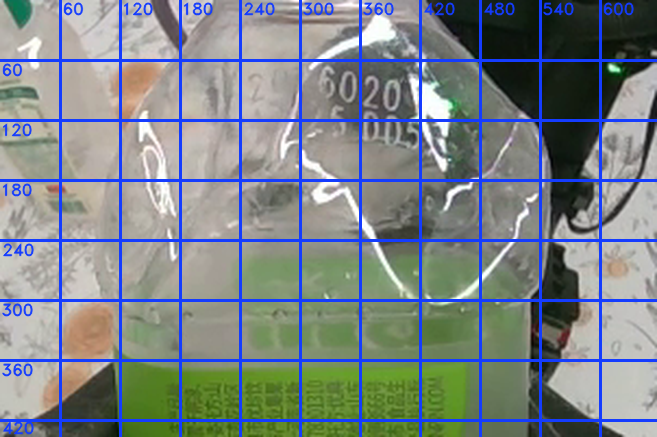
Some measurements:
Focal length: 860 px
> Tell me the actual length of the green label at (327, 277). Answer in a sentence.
It's about 2.8 cm long.
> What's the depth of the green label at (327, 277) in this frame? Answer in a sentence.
I'd say 9.1 cm.
